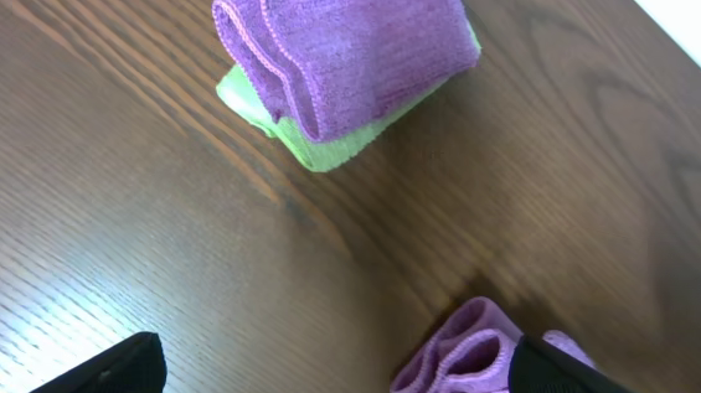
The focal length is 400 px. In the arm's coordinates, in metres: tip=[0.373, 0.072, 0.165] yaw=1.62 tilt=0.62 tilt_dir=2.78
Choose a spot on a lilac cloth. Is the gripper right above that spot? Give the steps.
Lilac cloth: pixel (343, 50)
Where the gripper would land: (257, 289)
Offset right in the image: about 0.035 m
Offset up in the image: about 0.133 m
Image right, in the arm's axes = (cos(yaw), sin(yaw)) = (cos(1.62), sin(1.62)) = (-0.049, 0.999)
Image up, in the arm's axes = (-sin(yaw), cos(yaw)) = (-0.999, -0.049)
Move = offset right * image right + offset up * image up = 0.035 * (-0.049, 0.999) + 0.133 * (-0.999, -0.049) = (-0.135, 0.028) m
New position = tip + move = (0.373, 0.072) + (-0.135, 0.028) = (0.238, 0.100) m
Length of the move = sqrt((-0.135)^2 + 0.028^2) = 0.138 m
Lined up (within 0.02 m)? 0.138 >= 0.02, so no
